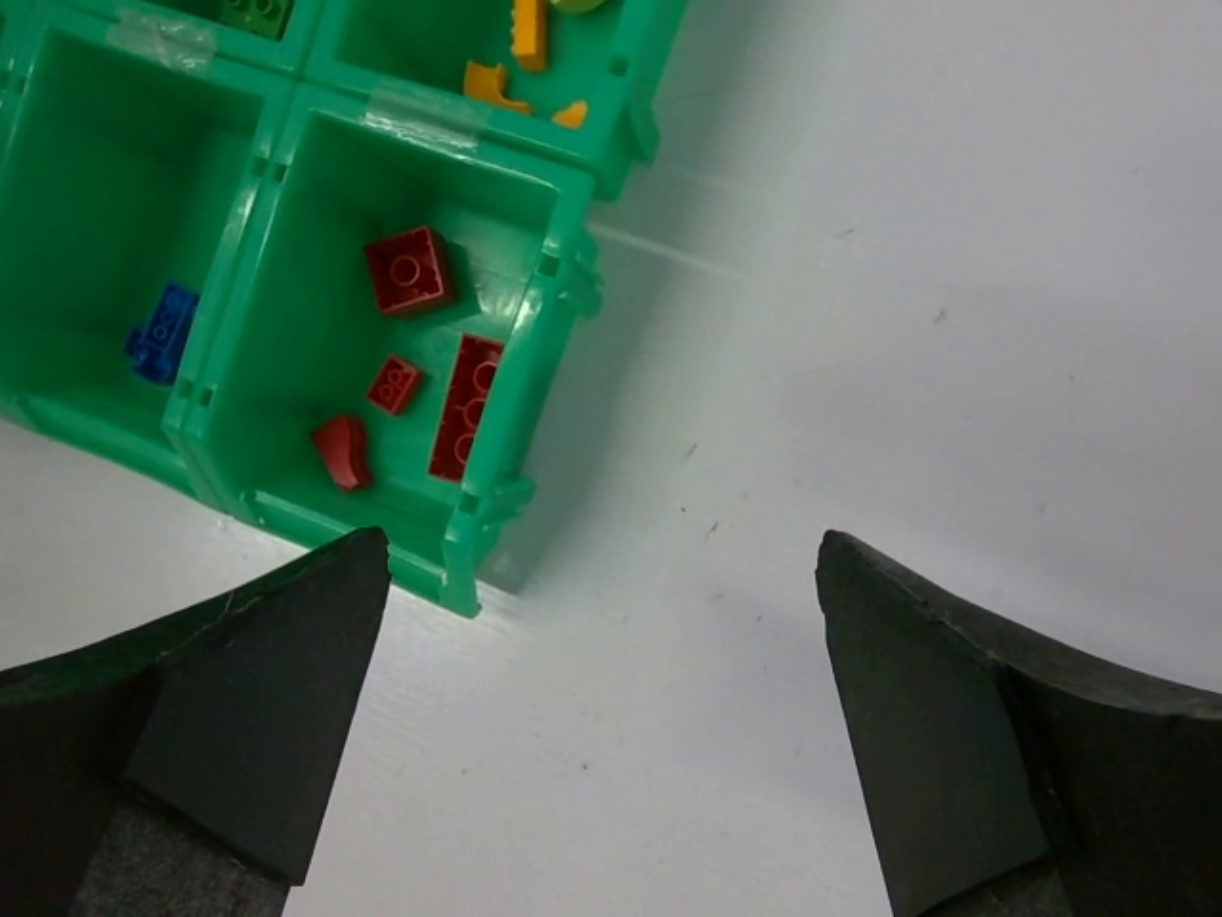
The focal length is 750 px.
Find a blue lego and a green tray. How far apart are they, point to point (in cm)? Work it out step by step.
Blue lego: pixel (155, 344), depth ~ 35.1 cm
Green tray: pixel (167, 161), depth ~ 36.1 cm
Offset across the image ~ 9.1 cm
Depth offset = 36.1 - 35.1 = 1.0 cm
Total distance = sqrt(offset across the image**2 + depth offset**2) = sqrt(9.1**2 + 1.0**2) = 9.2 cm
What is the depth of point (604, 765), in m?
0.342
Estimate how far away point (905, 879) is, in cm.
10.2
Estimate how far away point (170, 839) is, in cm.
8.1
